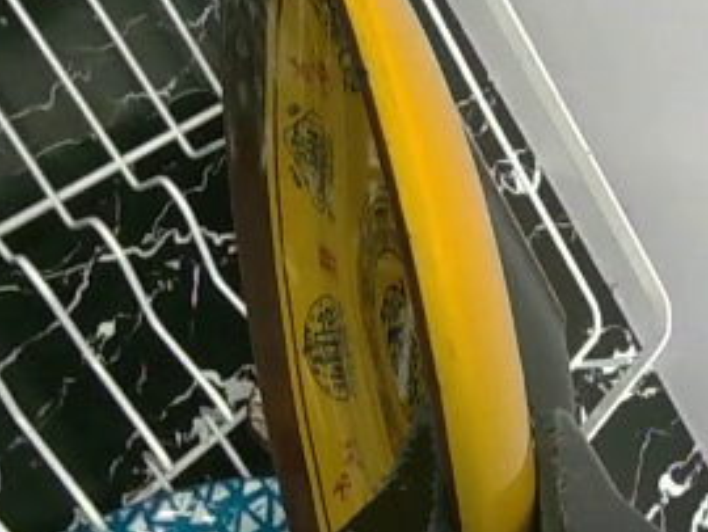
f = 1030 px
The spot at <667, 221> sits 575 mm from the camera.
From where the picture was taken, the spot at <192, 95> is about 475 mm away.
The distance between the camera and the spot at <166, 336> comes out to 441 mm.
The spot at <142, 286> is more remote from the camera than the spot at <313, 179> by 230 mm.
